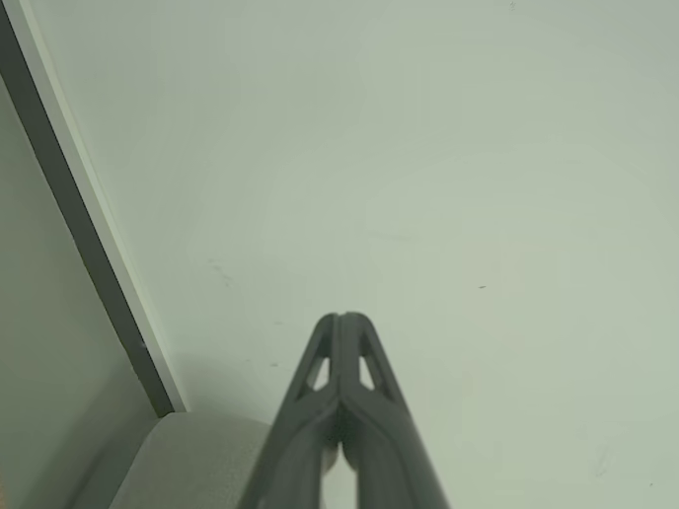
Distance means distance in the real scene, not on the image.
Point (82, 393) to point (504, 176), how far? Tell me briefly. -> Straight line: 0.681 m.
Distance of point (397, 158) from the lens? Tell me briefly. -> 0.607 m or so.
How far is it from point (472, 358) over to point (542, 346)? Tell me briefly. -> I get 0.103 m.
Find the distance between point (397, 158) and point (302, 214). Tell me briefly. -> Roughly 0.142 m in a straight line.
